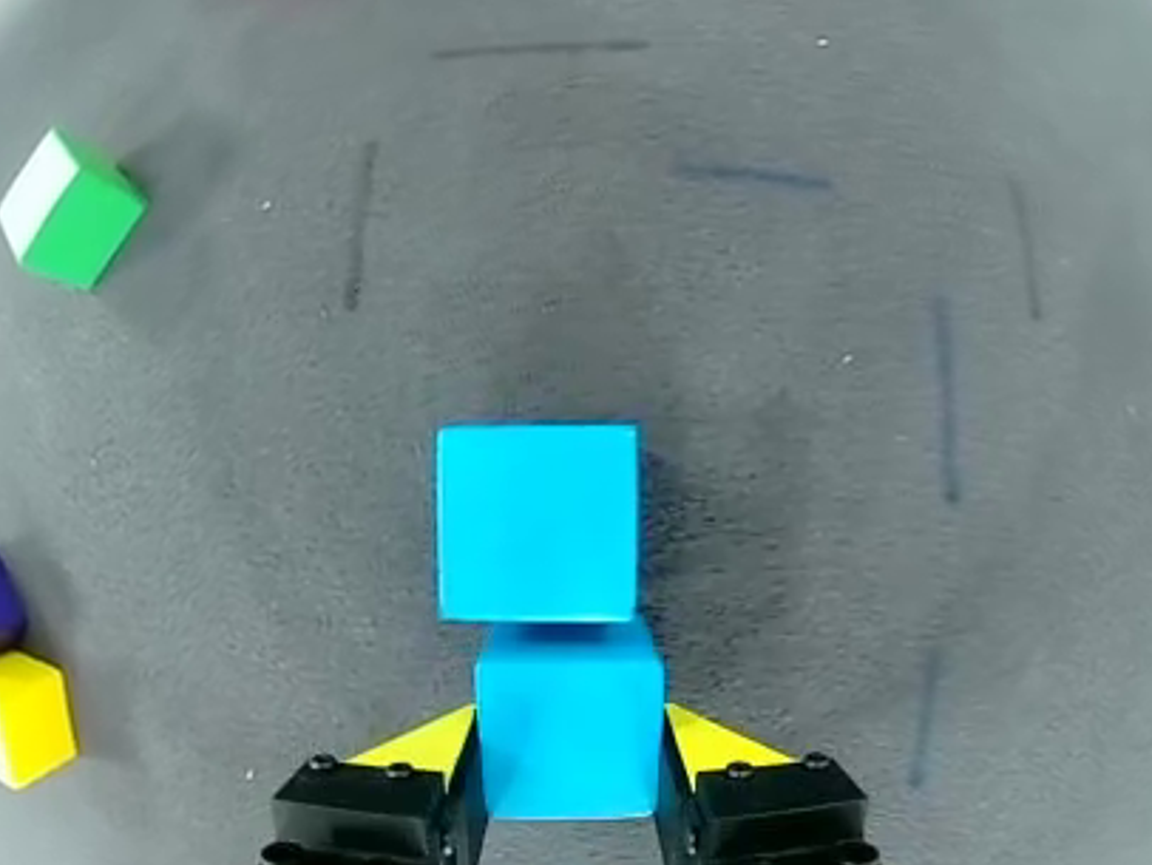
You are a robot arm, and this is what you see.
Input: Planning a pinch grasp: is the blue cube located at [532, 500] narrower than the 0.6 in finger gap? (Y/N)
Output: N
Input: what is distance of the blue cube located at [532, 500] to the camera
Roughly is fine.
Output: about 3 in
